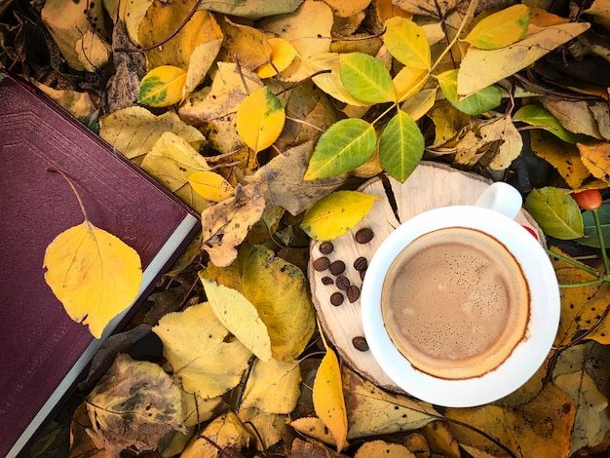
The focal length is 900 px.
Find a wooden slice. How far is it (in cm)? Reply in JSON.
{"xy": [382, 224], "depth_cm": 50.2}
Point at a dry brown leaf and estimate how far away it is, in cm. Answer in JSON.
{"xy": [231, 222], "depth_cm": 48.2}
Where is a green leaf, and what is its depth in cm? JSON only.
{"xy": [336, 213], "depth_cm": 49.3}
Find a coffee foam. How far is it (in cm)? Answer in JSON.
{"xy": [456, 302], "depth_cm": 49.6}
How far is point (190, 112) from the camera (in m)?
0.50
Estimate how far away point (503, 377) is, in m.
0.48
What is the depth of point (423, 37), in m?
0.48
